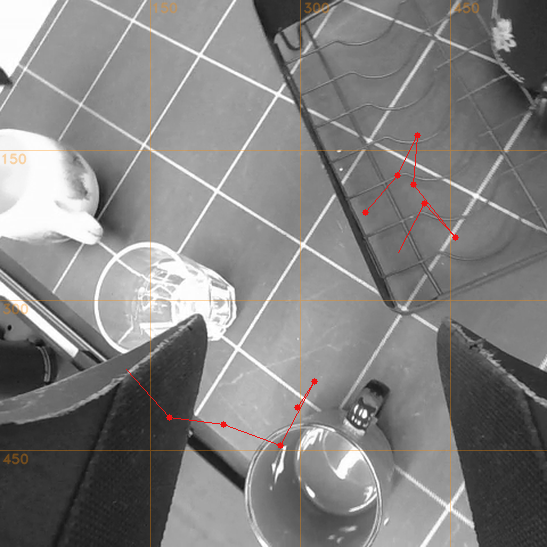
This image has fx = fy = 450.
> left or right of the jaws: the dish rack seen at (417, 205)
right
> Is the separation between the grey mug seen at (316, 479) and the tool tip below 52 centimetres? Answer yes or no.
yes
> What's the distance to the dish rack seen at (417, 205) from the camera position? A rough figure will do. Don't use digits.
thirty-seven centimetres
